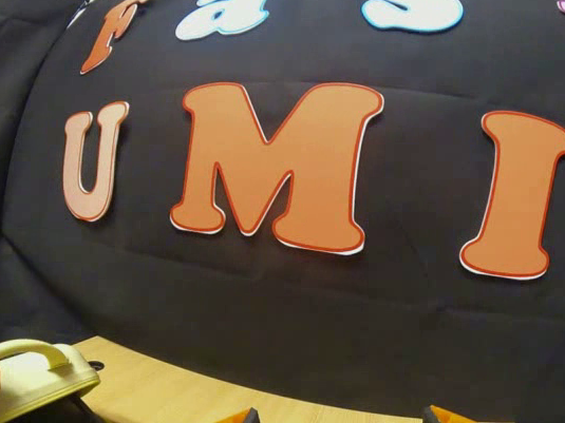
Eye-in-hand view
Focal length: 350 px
| estimated depth of the spot at pixel (333, 128) | 50 cm |
| the spot at pixel (275, 169) depth (from camera) | 53 cm |
| straight-line distance the spot at pixel (118, 338) to the spot at pixel (387, 284) | 65 cm |
